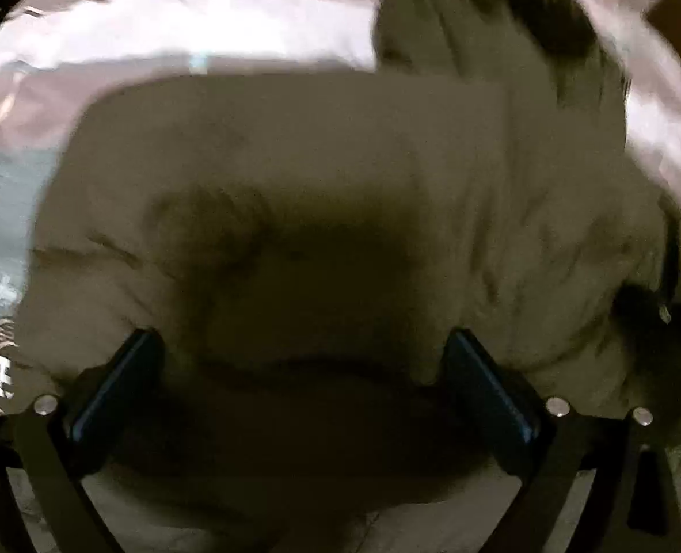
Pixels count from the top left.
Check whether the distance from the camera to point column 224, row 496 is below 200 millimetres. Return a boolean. true
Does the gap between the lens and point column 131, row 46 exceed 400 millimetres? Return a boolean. false
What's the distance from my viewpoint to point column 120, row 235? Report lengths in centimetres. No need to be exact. around 14 centimetres
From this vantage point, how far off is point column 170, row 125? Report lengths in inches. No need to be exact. around 6 inches
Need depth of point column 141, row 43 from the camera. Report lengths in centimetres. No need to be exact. around 22 centimetres
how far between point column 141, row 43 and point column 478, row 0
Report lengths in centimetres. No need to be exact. around 28 centimetres
